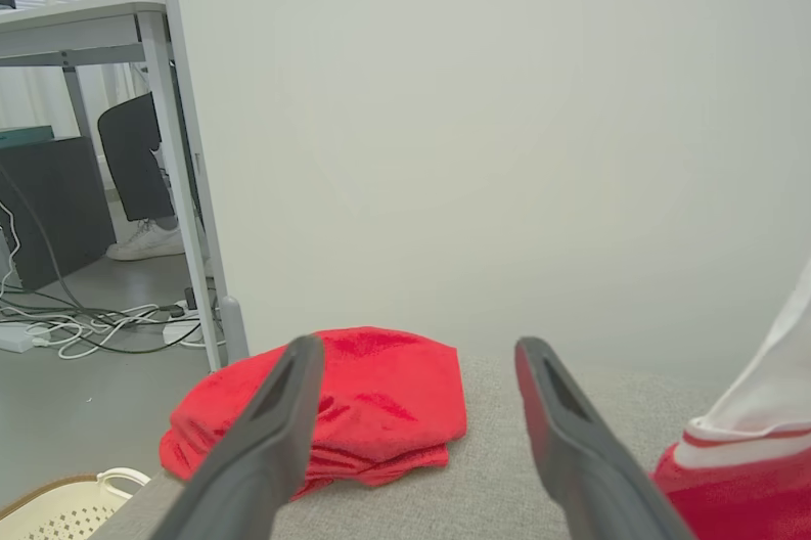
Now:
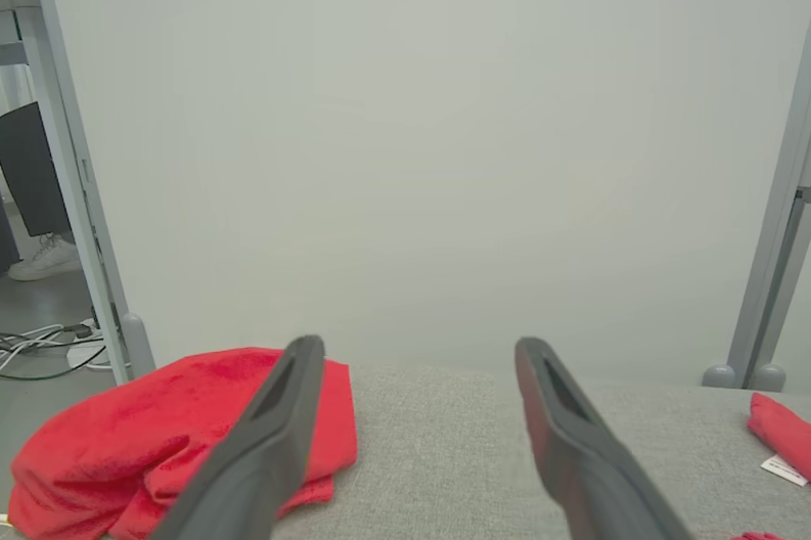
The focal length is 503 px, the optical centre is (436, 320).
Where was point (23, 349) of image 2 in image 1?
[124, 324]
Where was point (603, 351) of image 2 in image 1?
[684, 352]
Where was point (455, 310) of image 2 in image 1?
[536, 305]
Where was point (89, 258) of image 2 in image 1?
[192, 244]
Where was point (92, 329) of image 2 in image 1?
[185, 310]
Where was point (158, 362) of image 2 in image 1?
[252, 341]
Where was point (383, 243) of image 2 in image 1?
[469, 238]
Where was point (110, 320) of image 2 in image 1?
[207, 302]
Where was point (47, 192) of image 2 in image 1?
[146, 182]
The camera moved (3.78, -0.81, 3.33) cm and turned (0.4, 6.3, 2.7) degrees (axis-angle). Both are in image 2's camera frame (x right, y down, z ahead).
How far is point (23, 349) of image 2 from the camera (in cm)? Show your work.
Match in image 1: (124, 324)
Lens distortion: too large to triangulate
Depth by eye: about 122.8 cm
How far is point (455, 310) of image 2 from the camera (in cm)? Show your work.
Match in image 1: (536, 305)
Lens distortion: small
Corrected for the turn = (536, 305) rotated by (-0.4, -6.3, -2.7) degrees = (479, 305)
Shift in x = 479 - 455 = 24 px
Pixels from centre = 479 - 436 = 43 px
Depth = (focal length * move right - pixels from centre * move ahead) / shift = (503 * 3.78 - 43 * 3.33) / 24 = (1901.34 - 143.19) / 24 = 1758.15 / 24 = 73.3 cm
